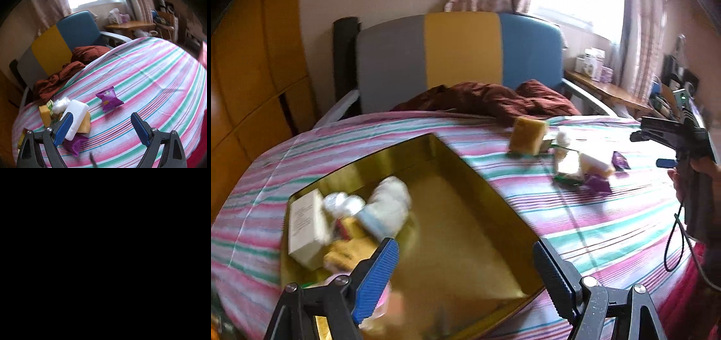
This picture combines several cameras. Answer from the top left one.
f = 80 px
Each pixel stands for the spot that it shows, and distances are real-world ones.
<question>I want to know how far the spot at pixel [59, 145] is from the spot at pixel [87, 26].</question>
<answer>37 inches</answer>
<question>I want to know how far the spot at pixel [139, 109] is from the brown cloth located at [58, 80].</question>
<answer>13 inches</answer>
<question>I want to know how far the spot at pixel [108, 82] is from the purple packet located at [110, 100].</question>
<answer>3 inches</answer>
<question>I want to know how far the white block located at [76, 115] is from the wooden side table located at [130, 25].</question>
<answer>38 inches</answer>
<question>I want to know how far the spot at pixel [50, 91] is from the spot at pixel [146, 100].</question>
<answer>14 inches</answer>
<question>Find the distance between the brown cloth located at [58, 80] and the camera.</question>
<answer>13 inches</answer>
